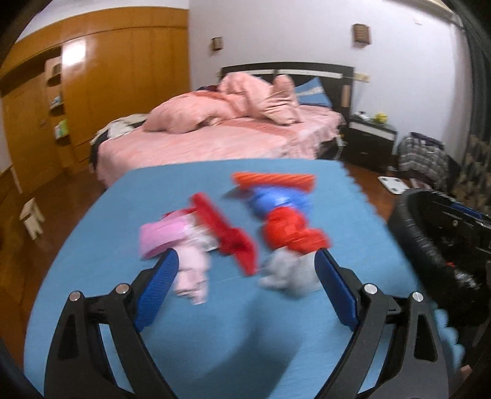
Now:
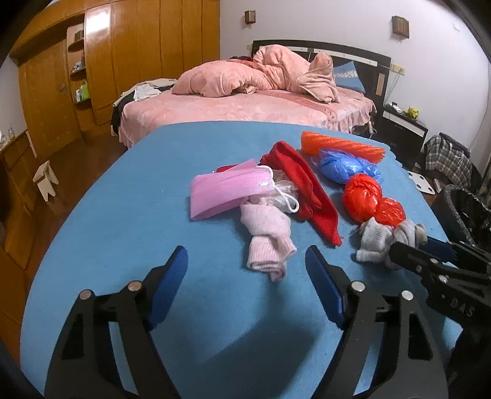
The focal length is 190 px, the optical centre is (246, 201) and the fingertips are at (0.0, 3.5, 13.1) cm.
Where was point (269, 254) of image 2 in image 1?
[185, 285]
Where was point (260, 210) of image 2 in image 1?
[182, 250]
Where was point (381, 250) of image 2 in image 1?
[285, 278]
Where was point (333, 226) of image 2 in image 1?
[249, 258]
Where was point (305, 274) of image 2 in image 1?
[220, 298]
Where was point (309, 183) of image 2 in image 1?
[220, 227]
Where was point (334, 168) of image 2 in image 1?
[262, 202]
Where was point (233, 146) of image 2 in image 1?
[183, 188]
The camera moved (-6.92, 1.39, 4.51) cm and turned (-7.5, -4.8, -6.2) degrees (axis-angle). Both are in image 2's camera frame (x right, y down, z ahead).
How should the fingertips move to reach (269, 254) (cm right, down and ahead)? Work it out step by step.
Same point in image 1: (185, 285)
Lens distortion: too large to triangulate
Depth ≈ 13.8 cm
Right of the camera ≈ 1.7 cm
Down from the camera ≈ 4.0 cm
Offset = (right, down, depth) − fingertips = (1.7, 4.0, 13.8) − (0.0, 3.5, 13.1) = (1.7, 0.5, 0.7) cm
Is that point where the fingertips would close? maybe
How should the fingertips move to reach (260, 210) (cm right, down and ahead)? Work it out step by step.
Same point in image 1: (182, 250)
Lens distortion: too large to triangulate
Depth ≈ 15.5 cm
Right of the camera = (x − centre x) × depth ÷ focal length = (260 − 246) × 15.5 ÷ 190 = 1.1 cm
Down from the camera = (y − centre y) × depth ÷ focal length = (210 − 201) × 15.5 ÷ 190 = 0.7 cm
Offset = (right, down, depth) − fingertips = (1.1, 0.7, 15.5) − (0.0, 3.5, 13.1) = (1.1, -2.8, 2.4) cm
Is that point where the fingertips would close? no
